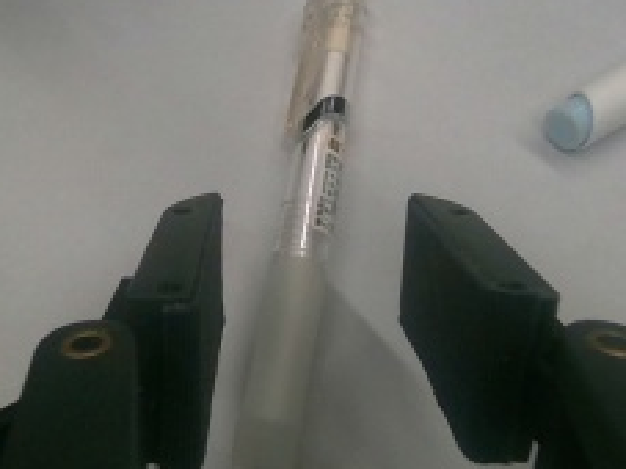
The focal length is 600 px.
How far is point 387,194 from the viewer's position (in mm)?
135

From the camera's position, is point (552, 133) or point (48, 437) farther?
point (552, 133)

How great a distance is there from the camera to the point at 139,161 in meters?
0.136

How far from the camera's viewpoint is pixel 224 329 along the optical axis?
117mm

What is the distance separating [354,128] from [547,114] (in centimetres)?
4.4

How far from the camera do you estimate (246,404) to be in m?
0.105

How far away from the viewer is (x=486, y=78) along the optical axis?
0.155 metres

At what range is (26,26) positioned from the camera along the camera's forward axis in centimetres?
15.8

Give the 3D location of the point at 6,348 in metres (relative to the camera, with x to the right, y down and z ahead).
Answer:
(-0.060, 0.022, 0.112)

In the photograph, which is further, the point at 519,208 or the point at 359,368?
the point at 519,208

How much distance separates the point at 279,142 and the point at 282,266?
37 mm

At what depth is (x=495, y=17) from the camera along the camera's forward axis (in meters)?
0.167

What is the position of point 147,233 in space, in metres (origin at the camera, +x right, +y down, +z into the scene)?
(-0.036, 0.000, 0.127)

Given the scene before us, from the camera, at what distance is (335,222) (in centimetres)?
13.1

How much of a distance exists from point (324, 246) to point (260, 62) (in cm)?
6.0

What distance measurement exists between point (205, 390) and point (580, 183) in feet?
0.334

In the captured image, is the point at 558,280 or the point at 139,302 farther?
the point at 558,280
